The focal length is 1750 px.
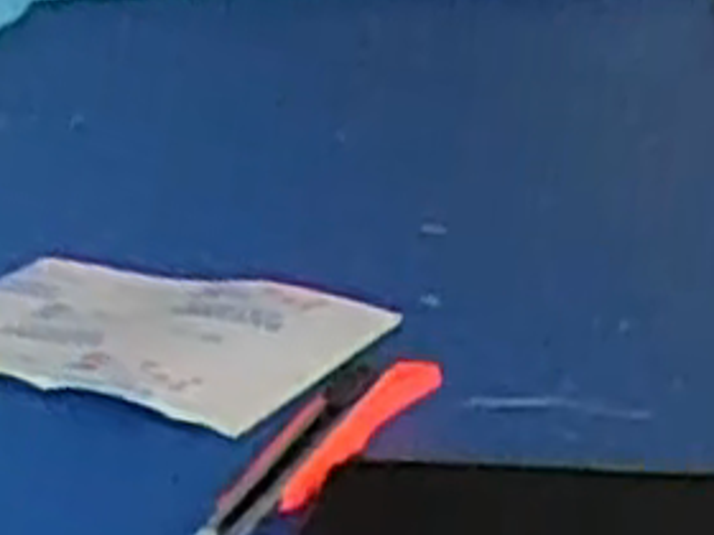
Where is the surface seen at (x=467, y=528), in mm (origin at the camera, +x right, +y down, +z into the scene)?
(43, 101, 684)

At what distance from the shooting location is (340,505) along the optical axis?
0.681 m

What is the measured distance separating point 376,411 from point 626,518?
12.2 centimetres

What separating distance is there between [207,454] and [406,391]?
0.090 metres

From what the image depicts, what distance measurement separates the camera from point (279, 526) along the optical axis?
0.671 metres

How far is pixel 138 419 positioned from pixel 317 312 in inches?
5.27

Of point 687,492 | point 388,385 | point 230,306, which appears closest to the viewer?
point 687,492

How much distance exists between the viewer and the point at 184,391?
2.541 feet

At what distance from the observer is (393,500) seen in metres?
0.680

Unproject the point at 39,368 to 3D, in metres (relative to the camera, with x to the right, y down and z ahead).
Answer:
(-0.151, 0.048, 0.829)

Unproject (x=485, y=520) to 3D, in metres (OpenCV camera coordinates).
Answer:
(0.049, 0.097, 0.680)

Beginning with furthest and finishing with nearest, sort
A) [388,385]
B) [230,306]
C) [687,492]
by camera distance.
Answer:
[230,306]
[388,385]
[687,492]

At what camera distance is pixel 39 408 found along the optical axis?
807mm

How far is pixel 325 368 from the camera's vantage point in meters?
0.827

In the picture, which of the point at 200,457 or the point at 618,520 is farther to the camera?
the point at 200,457

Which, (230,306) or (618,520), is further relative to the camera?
(230,306)

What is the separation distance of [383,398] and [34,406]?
0.574ft

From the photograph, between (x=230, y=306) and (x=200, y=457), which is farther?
(x=230, y=306)

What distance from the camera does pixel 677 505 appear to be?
0.670 m

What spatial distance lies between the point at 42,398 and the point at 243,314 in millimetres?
115

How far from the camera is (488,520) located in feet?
2.232

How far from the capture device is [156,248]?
1.640m
